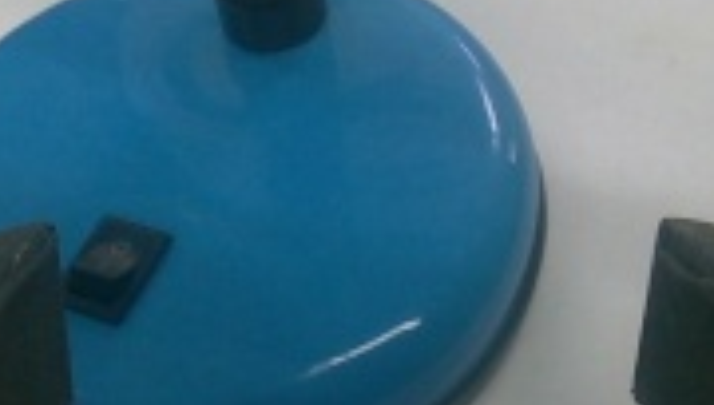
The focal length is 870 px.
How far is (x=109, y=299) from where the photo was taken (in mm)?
153

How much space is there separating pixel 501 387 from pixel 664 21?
11.7 cm

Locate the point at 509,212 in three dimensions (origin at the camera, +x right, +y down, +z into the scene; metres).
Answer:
(0.029, 0.002, 0.169)

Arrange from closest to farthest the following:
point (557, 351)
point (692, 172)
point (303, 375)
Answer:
point (303, 375)
point (557, 351)
point (692, 172)

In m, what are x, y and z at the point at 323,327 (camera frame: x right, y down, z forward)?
(-0.006, 0.022, 0.151)

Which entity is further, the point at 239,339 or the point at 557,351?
the point at 557,351

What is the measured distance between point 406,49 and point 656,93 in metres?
0.066

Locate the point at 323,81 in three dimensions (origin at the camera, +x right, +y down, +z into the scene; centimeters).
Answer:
(-0.8, -2.6, 18.9)

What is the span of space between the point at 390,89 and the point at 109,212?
6.4cm

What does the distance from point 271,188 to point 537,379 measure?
0.064 m

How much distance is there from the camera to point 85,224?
166 millimetres

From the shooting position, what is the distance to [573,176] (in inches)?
7.90

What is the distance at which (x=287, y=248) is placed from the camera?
0.161m

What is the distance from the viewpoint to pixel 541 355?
171 mm

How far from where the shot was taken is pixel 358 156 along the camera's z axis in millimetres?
175

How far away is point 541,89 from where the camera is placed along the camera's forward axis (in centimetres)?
22.0

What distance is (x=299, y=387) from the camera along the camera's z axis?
0.477 ft

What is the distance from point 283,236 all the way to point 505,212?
43mm

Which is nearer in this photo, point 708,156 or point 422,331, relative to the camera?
point 422,331

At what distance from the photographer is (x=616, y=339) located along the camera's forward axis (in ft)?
0.567

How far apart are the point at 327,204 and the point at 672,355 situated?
0.084 meters

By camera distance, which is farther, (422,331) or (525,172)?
(525,172)

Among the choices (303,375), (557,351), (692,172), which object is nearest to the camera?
(303,375)
